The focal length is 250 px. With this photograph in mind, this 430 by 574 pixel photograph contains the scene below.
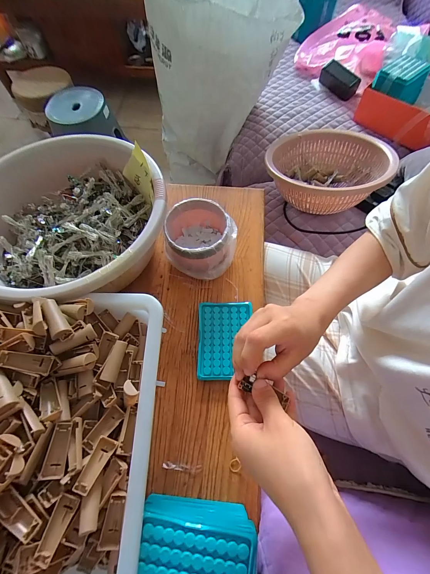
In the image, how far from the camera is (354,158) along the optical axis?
0.647 meters

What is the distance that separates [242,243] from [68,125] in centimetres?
111.8

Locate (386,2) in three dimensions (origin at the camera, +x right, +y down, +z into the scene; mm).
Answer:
(698, -1157, 1022)

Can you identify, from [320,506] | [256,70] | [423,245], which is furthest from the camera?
[256,70]

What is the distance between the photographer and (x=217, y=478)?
0.362 meters

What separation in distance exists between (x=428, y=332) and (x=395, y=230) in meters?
0.132

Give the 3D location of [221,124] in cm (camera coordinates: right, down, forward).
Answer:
(2.1, -51.6, 79.7)

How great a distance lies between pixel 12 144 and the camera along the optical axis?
148.9cm

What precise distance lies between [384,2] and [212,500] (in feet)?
5.708

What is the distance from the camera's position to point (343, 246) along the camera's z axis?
23.97 inches

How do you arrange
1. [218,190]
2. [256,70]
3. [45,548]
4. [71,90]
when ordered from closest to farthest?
[45,548]
[218,190]
[256,70]
[71,90]

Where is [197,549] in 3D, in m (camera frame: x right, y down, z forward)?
(-0.018, 0.276, 0.264)

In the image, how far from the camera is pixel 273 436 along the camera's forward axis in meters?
0.198

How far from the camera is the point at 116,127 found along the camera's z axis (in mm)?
1229

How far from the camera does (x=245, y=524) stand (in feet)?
0.942

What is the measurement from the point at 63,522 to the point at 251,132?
930 mm

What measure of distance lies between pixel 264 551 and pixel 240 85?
93.4 cm

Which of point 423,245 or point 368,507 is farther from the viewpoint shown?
point 368,507

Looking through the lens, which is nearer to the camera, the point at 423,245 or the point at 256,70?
the point at 423,245

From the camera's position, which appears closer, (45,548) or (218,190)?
(45,548)

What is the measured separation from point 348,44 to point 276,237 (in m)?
0.774

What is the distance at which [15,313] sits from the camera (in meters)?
0.329

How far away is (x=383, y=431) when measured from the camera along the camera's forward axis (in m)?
0.356
